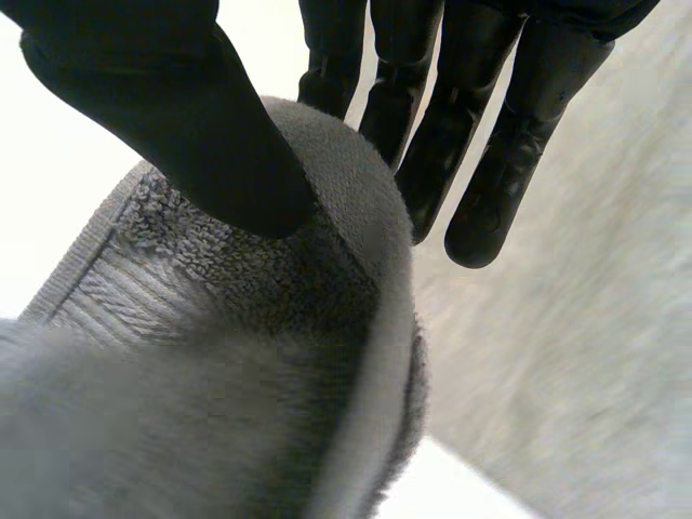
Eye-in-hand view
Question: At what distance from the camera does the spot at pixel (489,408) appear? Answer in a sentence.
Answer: The spot at pixel (489,408) appears at a camera distance of 0.565 m.

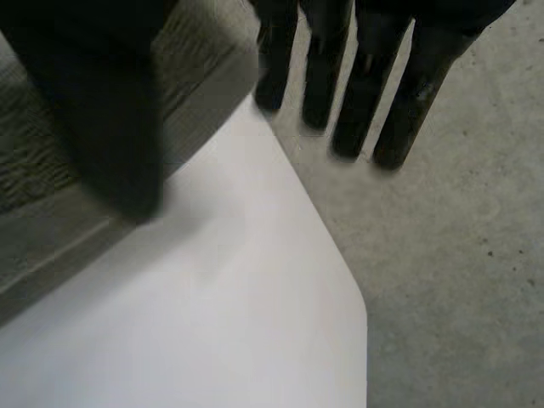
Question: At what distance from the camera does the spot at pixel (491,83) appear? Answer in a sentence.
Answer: The spot at pixel (491,83) appears at a camera distance of 0.449 m.

